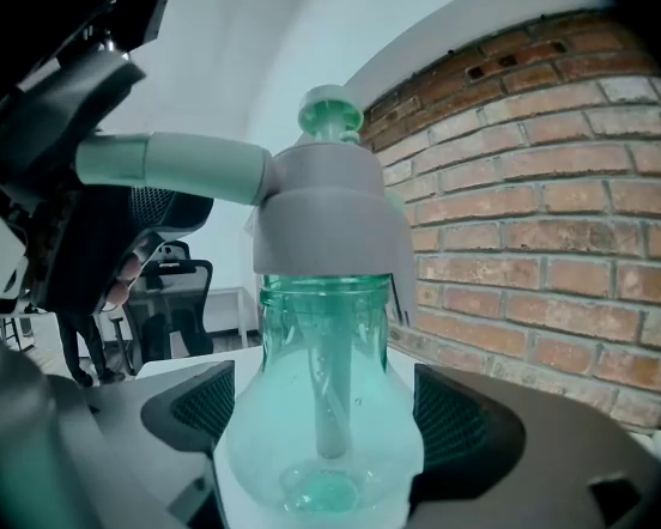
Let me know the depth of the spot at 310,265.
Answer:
approximately 6.0 cm
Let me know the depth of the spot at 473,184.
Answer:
approximately 27.9 cm
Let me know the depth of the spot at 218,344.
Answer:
approximately 181.5 cm
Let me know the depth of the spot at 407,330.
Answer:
approximately 40.0 cm
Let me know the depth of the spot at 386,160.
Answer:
approximately 45.4 cm
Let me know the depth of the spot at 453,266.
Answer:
approximately 31.9 cm
